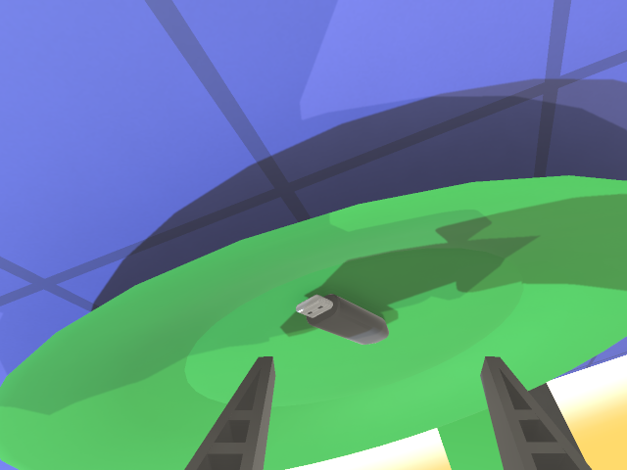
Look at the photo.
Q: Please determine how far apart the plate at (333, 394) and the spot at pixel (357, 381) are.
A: about 0.6 inches
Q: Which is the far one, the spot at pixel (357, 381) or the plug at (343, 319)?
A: the spot at pixel (357, 381)
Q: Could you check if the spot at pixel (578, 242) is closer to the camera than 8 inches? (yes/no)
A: yes
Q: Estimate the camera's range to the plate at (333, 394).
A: about 8.5 inches
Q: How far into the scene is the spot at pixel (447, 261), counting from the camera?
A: about 5.2 inches
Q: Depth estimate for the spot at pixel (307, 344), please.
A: about 6.3 inches
